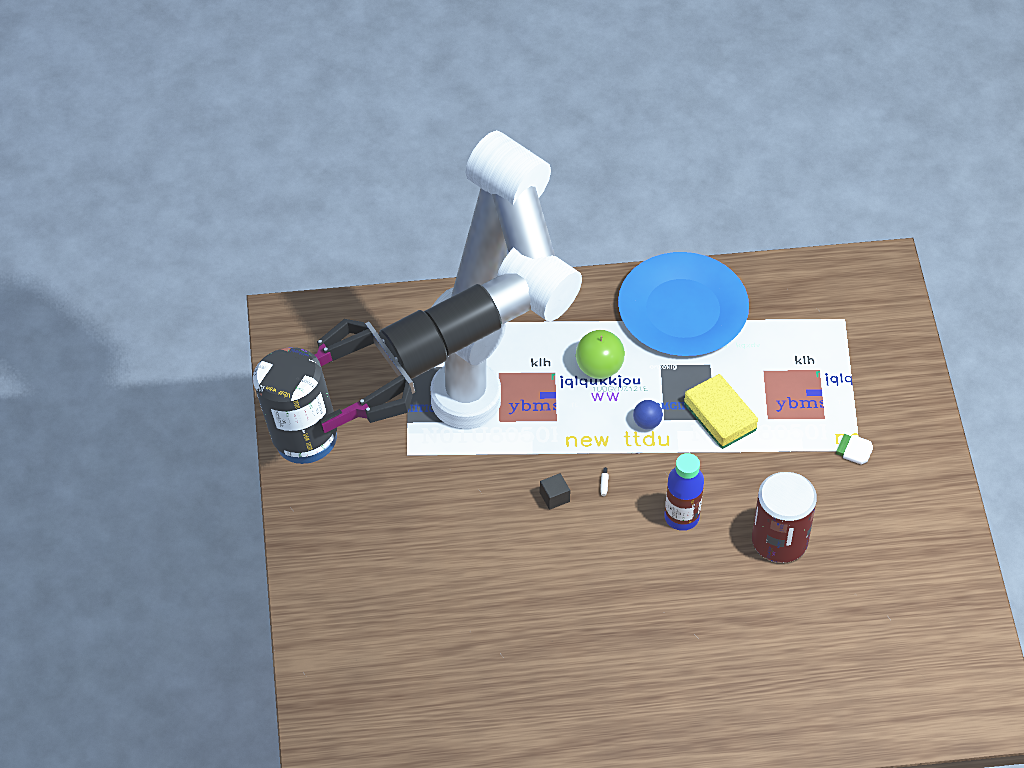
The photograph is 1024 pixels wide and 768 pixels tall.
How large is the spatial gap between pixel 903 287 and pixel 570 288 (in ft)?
2.118

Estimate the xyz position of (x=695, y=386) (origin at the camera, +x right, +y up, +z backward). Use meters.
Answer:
(0.247, -0.003, -3.516)

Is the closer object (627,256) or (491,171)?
(491,171)

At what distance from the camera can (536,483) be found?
11.341 feet

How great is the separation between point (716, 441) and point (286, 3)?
166.5 cm

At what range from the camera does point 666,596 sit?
11.016 feet

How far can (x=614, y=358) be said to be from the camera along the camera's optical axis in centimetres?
351.4

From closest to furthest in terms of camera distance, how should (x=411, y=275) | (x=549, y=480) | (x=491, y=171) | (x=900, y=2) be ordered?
(x=491, y=171)
(x=549, y=480)
(x=411, y=275)
(x=900, y=2)

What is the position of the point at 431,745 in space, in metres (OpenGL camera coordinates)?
(-0.099, -0.446, -3.230)

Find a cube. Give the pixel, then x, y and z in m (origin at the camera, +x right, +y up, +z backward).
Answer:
(554, 491), at (0.055, -0.140, -3.414)

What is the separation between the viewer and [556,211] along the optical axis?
4516mm

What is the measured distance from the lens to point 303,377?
10.132 feet

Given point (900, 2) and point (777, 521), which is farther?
point (900, 2)

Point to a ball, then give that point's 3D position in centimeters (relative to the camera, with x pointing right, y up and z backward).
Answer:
[647,414], at (18.0, -4.1, -347.7)

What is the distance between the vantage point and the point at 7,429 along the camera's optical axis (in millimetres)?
4241

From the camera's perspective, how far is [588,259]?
445.5 centimetres

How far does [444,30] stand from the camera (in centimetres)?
476.1

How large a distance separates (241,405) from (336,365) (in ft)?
2.419

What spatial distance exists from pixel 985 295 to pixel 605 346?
1133 millimetres
